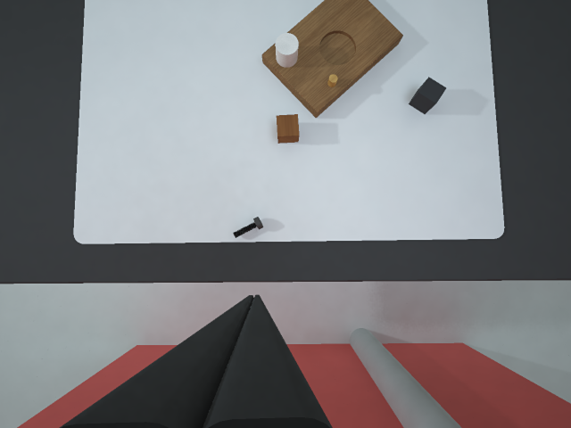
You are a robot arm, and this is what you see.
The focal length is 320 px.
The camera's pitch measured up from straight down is 5 degrees.
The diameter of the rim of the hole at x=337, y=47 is 45 mm.
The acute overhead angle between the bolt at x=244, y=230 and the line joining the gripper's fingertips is 26 degrees.
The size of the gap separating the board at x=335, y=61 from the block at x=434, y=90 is 61 mm.
